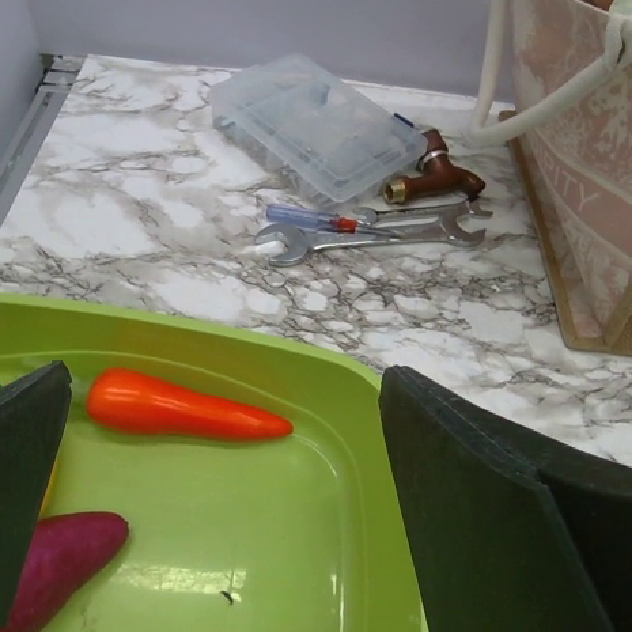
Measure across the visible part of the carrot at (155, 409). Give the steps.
Physical size ~ 11.9 cm
Edges: (90, 390), (255, 439)
Size in pixels = sqrt((255 - 90)**2 + (439 - 390)**2) = 172 px
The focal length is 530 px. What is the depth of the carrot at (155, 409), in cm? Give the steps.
Depth = focal length * physical size / size in pixels = 530 * 11.9 / 172 = 36.7 cm
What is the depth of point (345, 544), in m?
0.35
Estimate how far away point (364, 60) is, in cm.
65.1
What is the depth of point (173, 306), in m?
0.45
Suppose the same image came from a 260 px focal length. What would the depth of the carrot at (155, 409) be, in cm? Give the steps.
Depth = focal length * physical size / size in pixels = 260 * 11.9 / 172 = 18.0 cm
